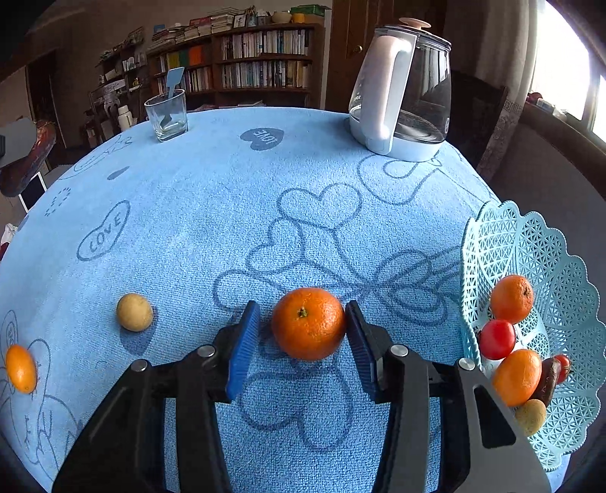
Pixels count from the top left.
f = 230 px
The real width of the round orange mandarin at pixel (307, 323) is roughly 3.7 centimetres.
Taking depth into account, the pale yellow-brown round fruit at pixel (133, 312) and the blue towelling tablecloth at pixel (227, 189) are 14.2 centimetres apart.
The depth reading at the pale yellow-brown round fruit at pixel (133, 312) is 11.0 centimetres.
